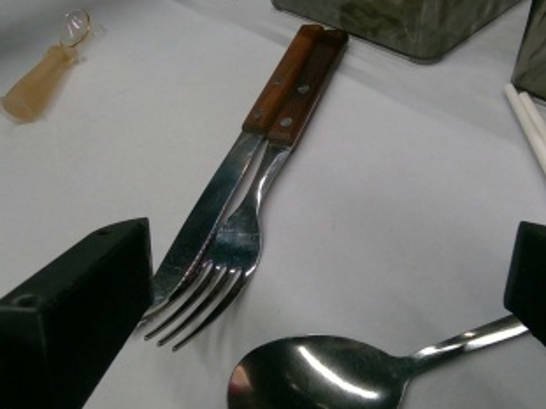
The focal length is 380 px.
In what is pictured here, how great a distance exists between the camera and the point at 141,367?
0.433 feet

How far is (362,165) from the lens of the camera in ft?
0.553

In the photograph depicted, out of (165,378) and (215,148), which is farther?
(215,148)

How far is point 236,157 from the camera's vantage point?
0.182 metres

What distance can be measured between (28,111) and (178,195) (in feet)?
0.485

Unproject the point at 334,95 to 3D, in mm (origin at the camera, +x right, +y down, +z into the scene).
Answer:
(33, -59, 205)

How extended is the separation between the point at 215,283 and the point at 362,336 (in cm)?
5.7

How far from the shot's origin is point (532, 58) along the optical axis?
0.527 ft

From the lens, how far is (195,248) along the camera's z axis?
15.4 centimetres

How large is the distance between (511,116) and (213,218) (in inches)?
5.55

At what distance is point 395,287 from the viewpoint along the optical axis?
13.0 cm

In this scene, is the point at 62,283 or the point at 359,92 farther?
the point at 359,92

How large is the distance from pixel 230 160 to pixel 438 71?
0.120 m

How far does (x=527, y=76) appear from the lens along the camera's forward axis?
167 millimetres

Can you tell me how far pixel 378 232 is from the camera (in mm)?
145

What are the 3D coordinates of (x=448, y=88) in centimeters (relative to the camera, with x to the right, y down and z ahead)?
(8.9, -5.9, 18.8)

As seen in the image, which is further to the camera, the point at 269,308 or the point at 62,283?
the point at 269,308
